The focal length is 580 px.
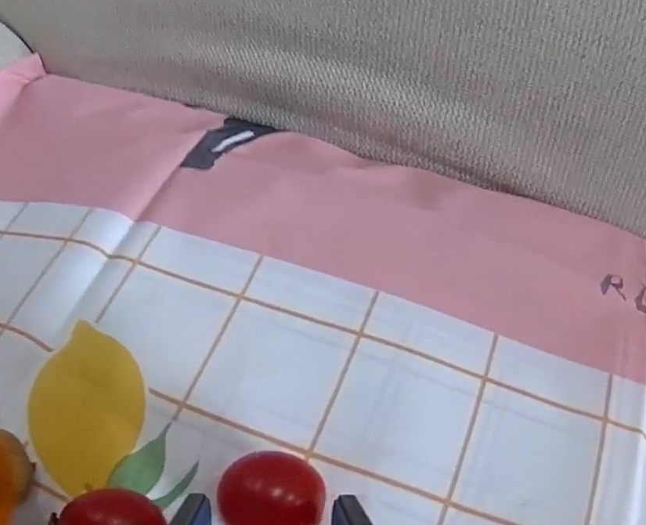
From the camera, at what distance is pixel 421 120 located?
30.5 centimetres

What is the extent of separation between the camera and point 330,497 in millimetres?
177

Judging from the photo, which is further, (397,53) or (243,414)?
(397,53)

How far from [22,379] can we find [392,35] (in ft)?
0.779

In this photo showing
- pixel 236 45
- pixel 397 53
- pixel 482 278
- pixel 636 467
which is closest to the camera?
pixel 636 467

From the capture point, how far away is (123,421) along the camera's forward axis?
19.4 centimetres

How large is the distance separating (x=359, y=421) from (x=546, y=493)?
7.0cm

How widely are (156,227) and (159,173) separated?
0.037 m

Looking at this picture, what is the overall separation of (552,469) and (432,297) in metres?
0.081

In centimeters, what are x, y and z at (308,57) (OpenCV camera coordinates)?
(-0.6, -11.3, 31.1)

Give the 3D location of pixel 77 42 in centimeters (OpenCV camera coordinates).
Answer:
(-16.3, -15.9, 36.4)

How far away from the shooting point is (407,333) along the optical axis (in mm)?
217

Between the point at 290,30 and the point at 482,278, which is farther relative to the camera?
the point at 290,30

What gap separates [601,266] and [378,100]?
14.2cm

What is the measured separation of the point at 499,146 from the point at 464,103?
29 millimetres

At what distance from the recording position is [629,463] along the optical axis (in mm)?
182

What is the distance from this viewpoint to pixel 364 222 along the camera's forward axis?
9.99 inches

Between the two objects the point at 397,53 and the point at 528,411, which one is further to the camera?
the point at 397,53

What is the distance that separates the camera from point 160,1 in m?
0.323

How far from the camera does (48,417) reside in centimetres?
19.4

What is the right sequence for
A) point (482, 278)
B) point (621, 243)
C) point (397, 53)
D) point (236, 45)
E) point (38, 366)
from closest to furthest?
point (38, 366)
point (482, 278)
point (621, 243)
point (397, 53)
point (236, 45)

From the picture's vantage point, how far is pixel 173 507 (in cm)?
17.4

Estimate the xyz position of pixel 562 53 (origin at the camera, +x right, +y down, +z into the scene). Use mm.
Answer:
(117, -106, 260)
